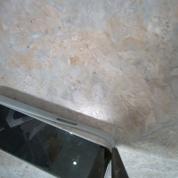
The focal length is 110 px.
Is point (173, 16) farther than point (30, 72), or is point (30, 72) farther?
point (30, 72)

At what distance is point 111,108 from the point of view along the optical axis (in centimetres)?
9.8

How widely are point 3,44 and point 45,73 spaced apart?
0.052m

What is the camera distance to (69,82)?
0.109 meters

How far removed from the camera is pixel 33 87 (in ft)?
0.412

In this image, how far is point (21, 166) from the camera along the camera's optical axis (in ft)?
0.551

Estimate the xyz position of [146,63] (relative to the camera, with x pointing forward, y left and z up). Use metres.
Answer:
(0.080, -0.046, 0.019)

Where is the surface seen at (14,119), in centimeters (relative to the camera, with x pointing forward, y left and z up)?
(13.3, 8.1, -3.2)

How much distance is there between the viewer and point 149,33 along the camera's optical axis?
7.5 cm

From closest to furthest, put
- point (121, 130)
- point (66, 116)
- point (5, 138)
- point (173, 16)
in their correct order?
point (173, 16), point (121, 130), point (66, 116), point (5, 138)

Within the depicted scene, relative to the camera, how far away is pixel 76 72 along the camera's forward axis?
0.340ft

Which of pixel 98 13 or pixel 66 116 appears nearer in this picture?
pixel 98 13

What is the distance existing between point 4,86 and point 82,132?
107 millimetres

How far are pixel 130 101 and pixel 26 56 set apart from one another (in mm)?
110

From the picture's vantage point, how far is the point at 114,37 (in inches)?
3.34

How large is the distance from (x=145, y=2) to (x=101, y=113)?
0.089m

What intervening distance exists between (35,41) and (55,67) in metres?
0.029

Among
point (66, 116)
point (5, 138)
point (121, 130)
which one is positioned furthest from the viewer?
point (5, 138)

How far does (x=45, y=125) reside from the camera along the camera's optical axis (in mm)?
120

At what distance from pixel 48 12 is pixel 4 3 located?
0.150 feet

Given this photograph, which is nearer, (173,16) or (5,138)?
(173,16)

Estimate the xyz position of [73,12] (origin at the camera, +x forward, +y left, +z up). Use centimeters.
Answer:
(9.3, 1.1, 5.8)

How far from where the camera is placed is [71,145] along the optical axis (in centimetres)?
11.1
